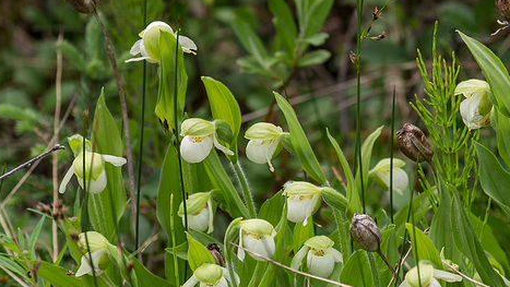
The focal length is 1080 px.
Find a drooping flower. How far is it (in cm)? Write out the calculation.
Position in the image: (153, 42)
Opposite edges: (130, 49), (191, 39)
Span in the image = √((191 - 130)² + (49 - 39)²) = 62 px
Real span ≈ 2.7 cm
Distance from the camera = focal length × real span / span in the image = 1080 × 2.7 / 62 = 47.0 cm
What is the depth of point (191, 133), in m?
0.459
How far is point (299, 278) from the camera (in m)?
0.483
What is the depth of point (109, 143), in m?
0.497
